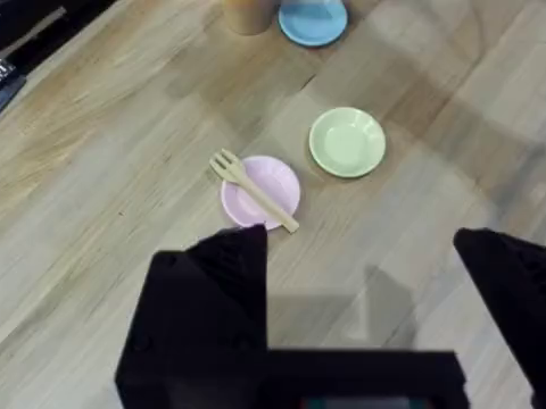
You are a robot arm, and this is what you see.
depth to the pink plate @ (x=271, y=181): 424 millimeters
depth to the spot at (x=334, y=205): 423 millimeters
depth to the spot at (x=192, y=116): 450 millimeters
depth to the spot at (x=380, y=266): 405 millimeters
depth to the spot at (x=129, y=180): 426 millimeters
depth to the spot at (x=288, y=167): 424 millimeters
